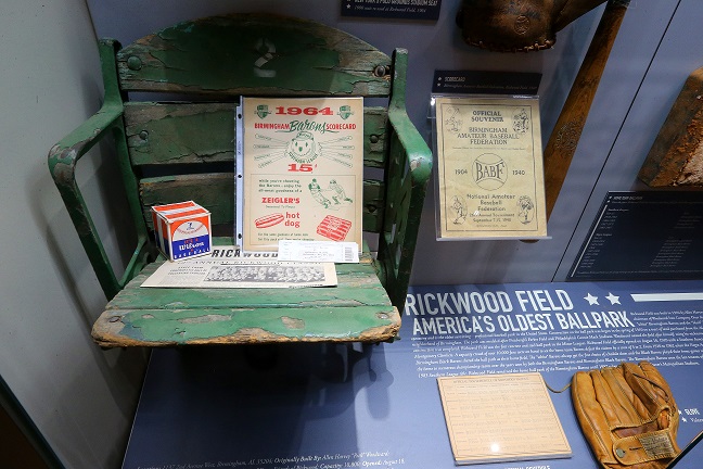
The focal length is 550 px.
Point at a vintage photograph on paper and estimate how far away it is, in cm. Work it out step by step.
Position in the image: (241, 273)
Opposite edges: (154, 273), (334, 273)
Size in pixels = 334 - 154 = 180 px
Physical size ≈ 25.0 cm
Depth = focal length × physical size / size in pixels = 550 × 25.0 / 180 = 76.4 cm
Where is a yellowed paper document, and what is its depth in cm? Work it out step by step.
Position in the image: (489, 168)
Opposite edges: (483, 98), (496, 237)
Size in pixels = √((496 - 483)² + (237 - 98)²) = 140 px
Physical size ≈ 22.7 cm
Depth = focal length × physical size / size in pixels = 550 × 22.7 / 140 = 89.2 cm
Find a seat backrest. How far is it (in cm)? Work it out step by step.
Position in the image: (214, 97)
Opposite edges: (125, 123), (392, 68)
Size in pixels = √((392 - 125)² + (123 - 68)²) = 273 px
Physical size ≈ 38.8 cm
Depth = focal length × physical size / size in pixels = 550 × 38.8 / 273 = 78.2 cm
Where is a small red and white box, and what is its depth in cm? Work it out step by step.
Position in the image: (182, 230)
Opposite edges: (152, 207), (209, 251)
Size in pixels = √((209 - 152)² + (251 - 207)²) = 72 px
Physical size ≈ 10.3 cm
Depth = focal length × physical size / size in pixels = 550 × 10.3 / 72 = 78.7 cm
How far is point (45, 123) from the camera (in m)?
0.67
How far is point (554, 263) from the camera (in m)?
1.14
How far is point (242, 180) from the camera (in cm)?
82.1
